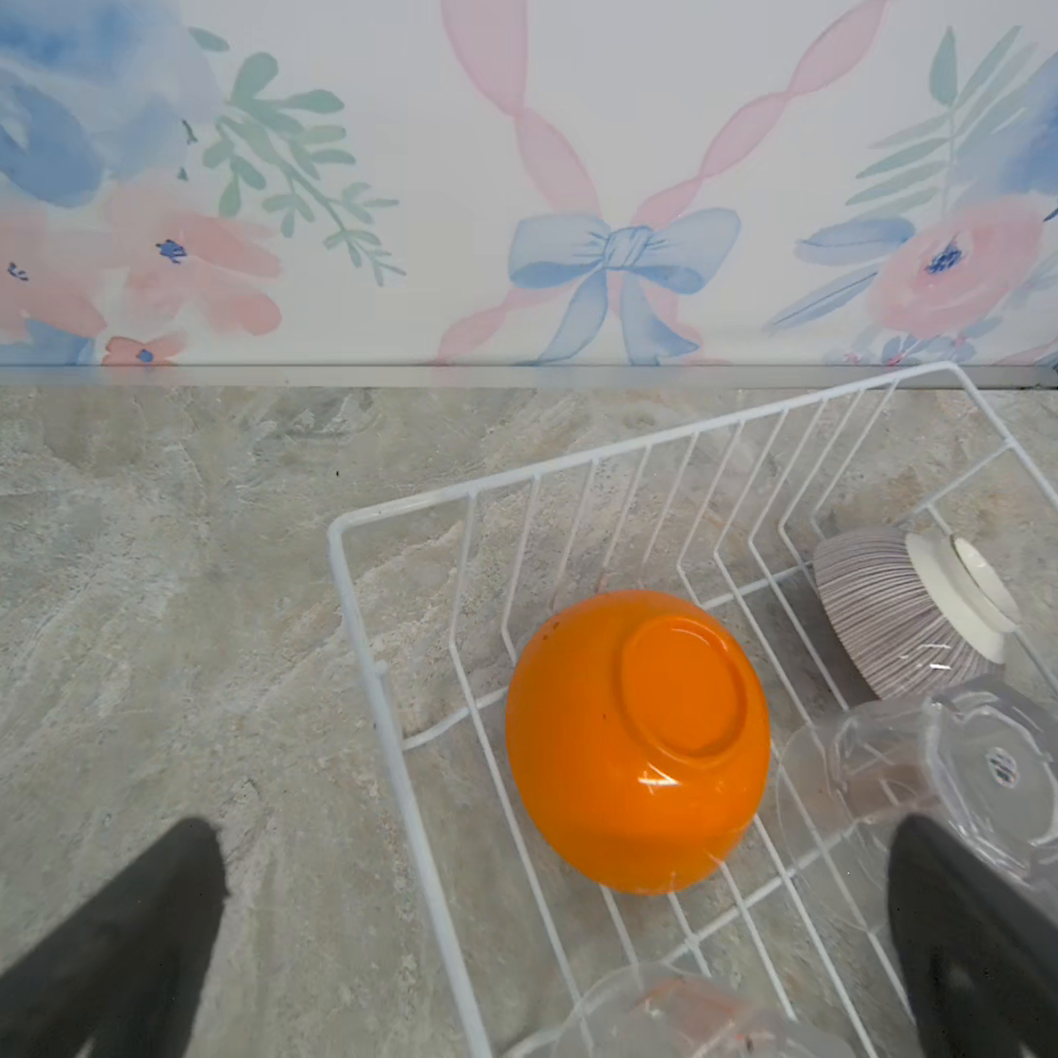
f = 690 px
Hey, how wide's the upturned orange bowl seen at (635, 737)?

My estimate is 10.3 centimetres.

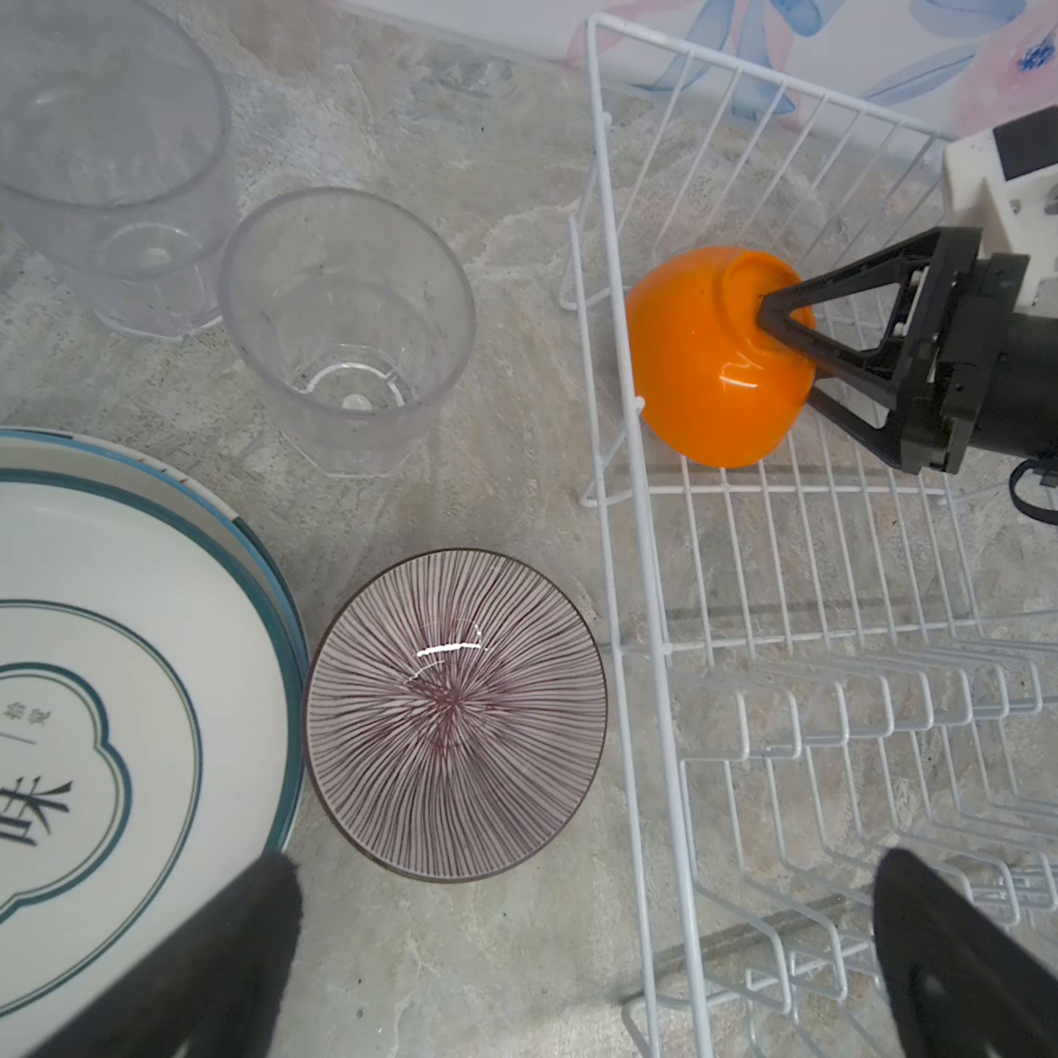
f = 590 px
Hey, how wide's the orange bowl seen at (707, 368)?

My estimate is 7.4 centimetres.

